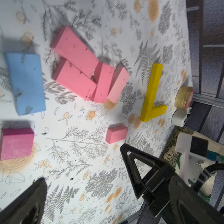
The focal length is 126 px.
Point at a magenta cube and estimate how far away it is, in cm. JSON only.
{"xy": [15, 143], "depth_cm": 14.0}
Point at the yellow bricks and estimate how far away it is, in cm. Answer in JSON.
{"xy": [153, 93], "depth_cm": 33.8}
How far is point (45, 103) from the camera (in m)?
0.149
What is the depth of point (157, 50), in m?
0.312
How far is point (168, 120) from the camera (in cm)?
55.9
